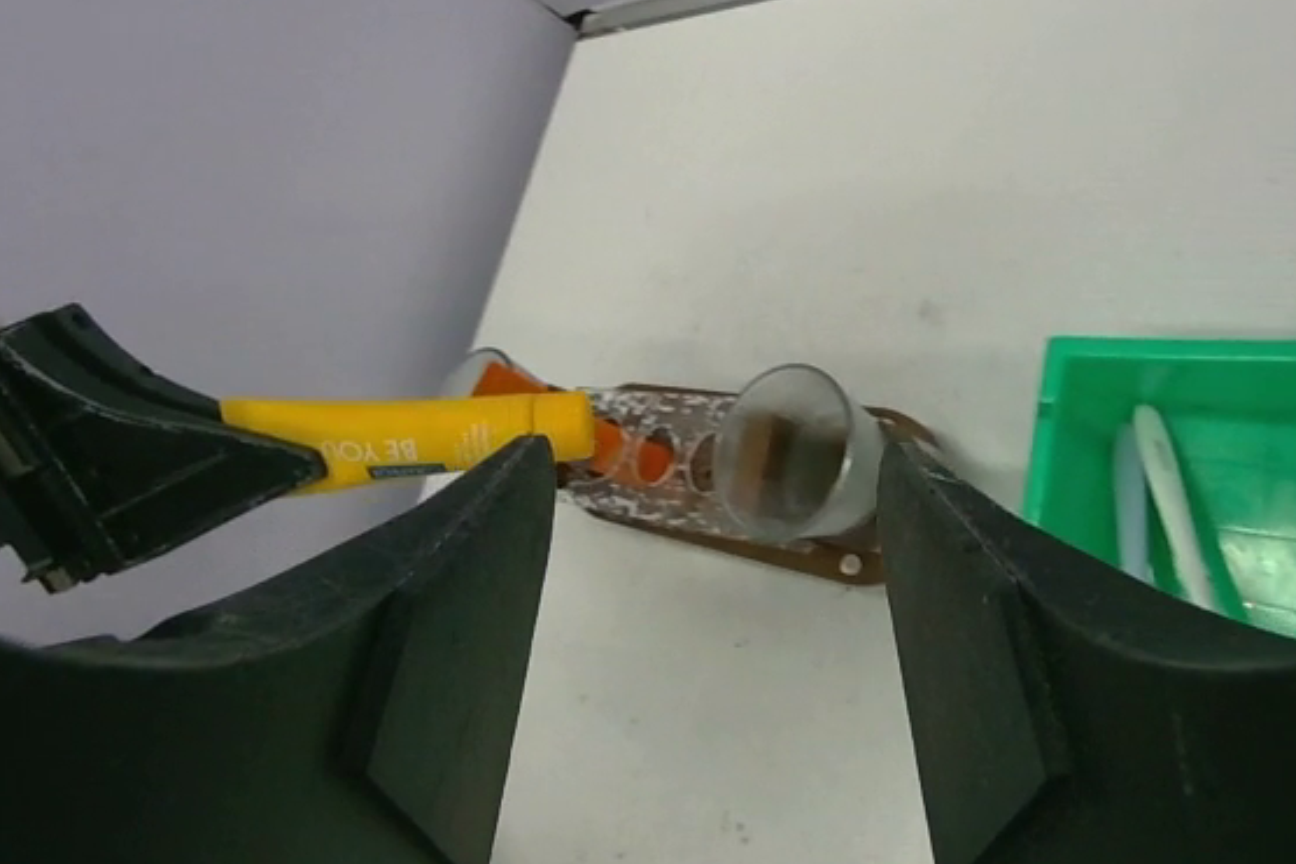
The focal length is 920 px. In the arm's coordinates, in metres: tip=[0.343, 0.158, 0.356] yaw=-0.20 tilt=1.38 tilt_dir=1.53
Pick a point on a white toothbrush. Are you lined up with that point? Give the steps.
White toothbrush: pixel (1157, 452)
Going straight down, the gripper lands at: (1236, 667)
Offset right in the image: about -0.009 m
Offset up in the image: about 0.096 m
Image right, in the arm's axes = (cos(yaw), sin(yaw)) = (cos(-0.20), sin(-0.20)) = (0.980, -0.199)
Image up, in the arm's axes = (-sin(yaw), cos(yaw)) = (0.199, 0.980)
Move = offset right * image right + offset up * image up = -0.009 * (0.980, -0.199) + 0.096 * (0.199, 0.980) = (0.010, 0.096) m
Target = tip + move = (0.343, 0.158) + (0.010, 0.096) = (0.353, 0.254) m
Distance to move = sqrt(0.010^2 + 0.096^2) = 0.097 m
Lined up (within 0.02 m)? 0.097 >= 0.02, so no
